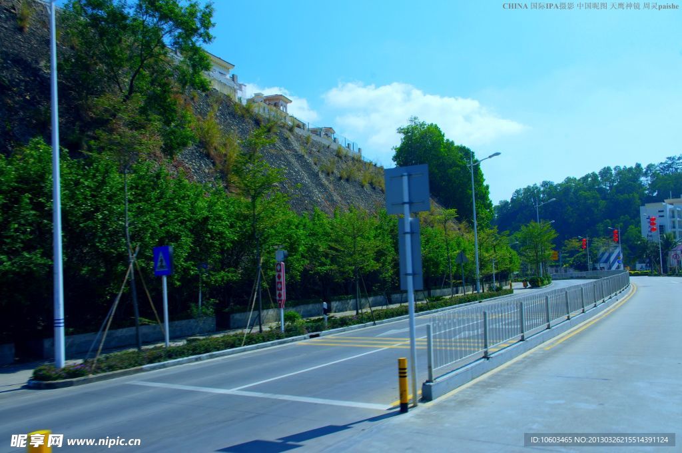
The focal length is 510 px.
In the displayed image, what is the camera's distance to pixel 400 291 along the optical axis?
38.1m

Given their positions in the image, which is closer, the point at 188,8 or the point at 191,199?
the point at 191,199

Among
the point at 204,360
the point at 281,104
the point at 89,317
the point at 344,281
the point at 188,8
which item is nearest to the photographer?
the point at 204,360

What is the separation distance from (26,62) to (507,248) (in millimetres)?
49817

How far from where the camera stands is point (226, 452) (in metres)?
6.30

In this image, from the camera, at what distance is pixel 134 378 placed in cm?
1242

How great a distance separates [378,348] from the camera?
15.6m

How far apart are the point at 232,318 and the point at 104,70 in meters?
14.5

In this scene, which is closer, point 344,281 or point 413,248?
point 413,248

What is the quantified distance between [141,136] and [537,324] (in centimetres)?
1343

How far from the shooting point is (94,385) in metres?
11.8

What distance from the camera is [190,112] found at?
1249 inches

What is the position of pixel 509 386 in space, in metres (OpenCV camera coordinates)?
(2.97, 2.81, 8.95)

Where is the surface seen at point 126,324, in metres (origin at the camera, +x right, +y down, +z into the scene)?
(-7.82, 3.56, 18.58)

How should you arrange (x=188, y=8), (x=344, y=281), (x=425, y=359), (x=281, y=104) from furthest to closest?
(x=281, y=104) → (x=344, y=281) → (x=188, y=8) → (x=425, y=359)

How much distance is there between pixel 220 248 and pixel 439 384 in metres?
14.4

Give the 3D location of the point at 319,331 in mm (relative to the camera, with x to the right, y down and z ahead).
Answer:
(-863, 4184, 20297)

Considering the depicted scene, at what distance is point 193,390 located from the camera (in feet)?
34.1

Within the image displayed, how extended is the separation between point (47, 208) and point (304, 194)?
26.1m

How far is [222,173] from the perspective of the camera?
1268 inches

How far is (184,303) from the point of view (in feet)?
72.4

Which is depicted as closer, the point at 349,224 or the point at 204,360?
the point at 204,360

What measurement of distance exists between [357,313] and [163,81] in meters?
15.1
